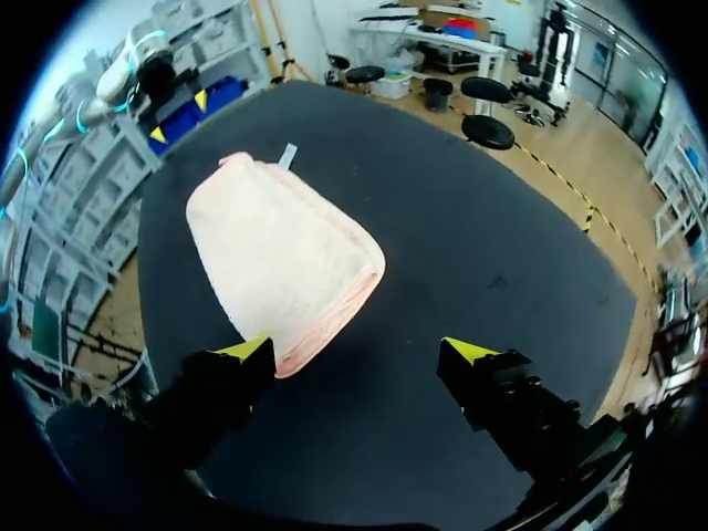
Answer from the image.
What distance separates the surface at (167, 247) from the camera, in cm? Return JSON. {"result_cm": 37.6}
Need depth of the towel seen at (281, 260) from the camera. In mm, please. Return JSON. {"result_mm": 272}
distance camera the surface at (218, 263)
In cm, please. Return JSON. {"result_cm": 28.4}
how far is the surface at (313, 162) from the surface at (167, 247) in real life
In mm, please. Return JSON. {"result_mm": 363}
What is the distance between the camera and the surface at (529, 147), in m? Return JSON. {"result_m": 1.347}
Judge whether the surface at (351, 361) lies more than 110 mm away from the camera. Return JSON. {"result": true}
